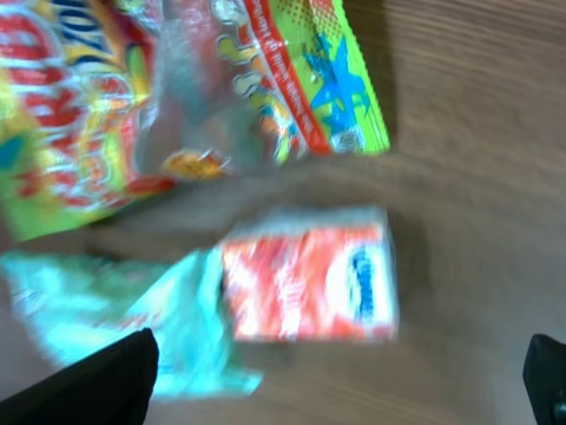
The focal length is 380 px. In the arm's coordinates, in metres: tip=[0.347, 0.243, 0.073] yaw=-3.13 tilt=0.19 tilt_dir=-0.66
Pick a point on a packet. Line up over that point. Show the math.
Packet: pixel (309, 260)
Where the gripper would land: (363, 256)
Error right in the image: about -0.022 m
Error up in the image: about -0.003 m
Image right, in the arm's axes = (cos(yaw), sin(yaw)) = (cos(-3.13), sin(-3.13)) = (-1.000, -0.012)
Image up, in the arm's axes = (-sin(yaw), cos(yaw)) = (0.012, -1.000)
Move = error right * image right + error up * image up = -0.022 * (-1.000, -0.012) + (-0.003) * (0.012, -1.000) = (0.022, 0.003) m
New position = tip + move = (0.347, 0.243) + (0.022, 0.003) = (0.369, 0.246) m
Length of the move = sqrt(0.022^2 + 0.003^2) = 0.022 m
Lined up before the move (within 0.02 m)? 0.022 >= 0.02, so no
